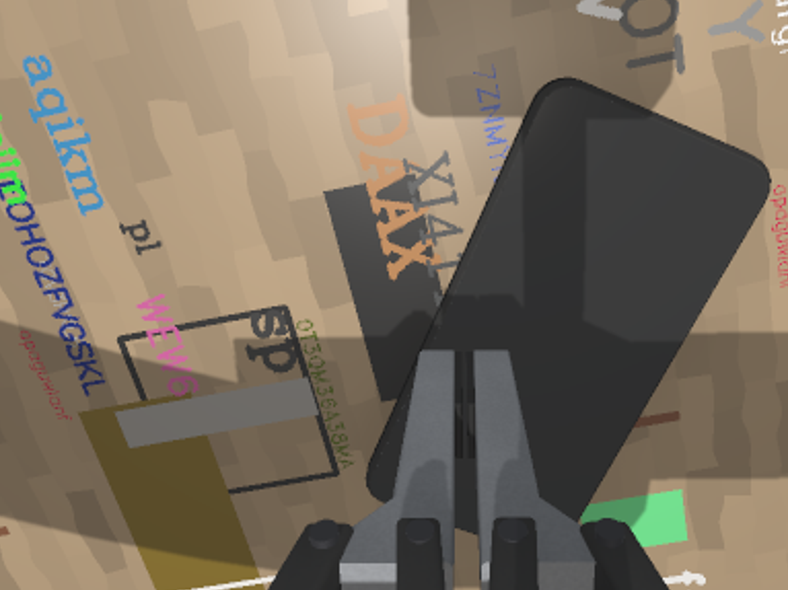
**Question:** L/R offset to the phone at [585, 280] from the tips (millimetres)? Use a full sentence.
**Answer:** The horizontal offset in the image from the tool tip to the phone at [585, 280] is 38 millimetres right.

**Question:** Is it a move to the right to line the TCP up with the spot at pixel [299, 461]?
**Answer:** No.

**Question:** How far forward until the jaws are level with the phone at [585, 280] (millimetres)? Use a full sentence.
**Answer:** The gripper's remaining advance to be level with the phone at [585, 280] is 49 millimetres.

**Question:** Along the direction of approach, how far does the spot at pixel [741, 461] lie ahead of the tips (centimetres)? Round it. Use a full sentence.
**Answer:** The forward offset of the spot at pixel [741, 461] from the gripper's fingertips along the approach axis is 5 centimetres.

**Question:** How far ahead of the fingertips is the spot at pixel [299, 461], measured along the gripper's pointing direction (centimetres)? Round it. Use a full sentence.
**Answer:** The remaining forward travel before the fingers are even with the spot at pixel [299, 461] is 5 centimetres.

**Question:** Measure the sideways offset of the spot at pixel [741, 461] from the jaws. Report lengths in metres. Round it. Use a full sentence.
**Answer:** The lateral shift required before the jaws line up with the spot at pixel [741, 461] is 0.10 metres right.

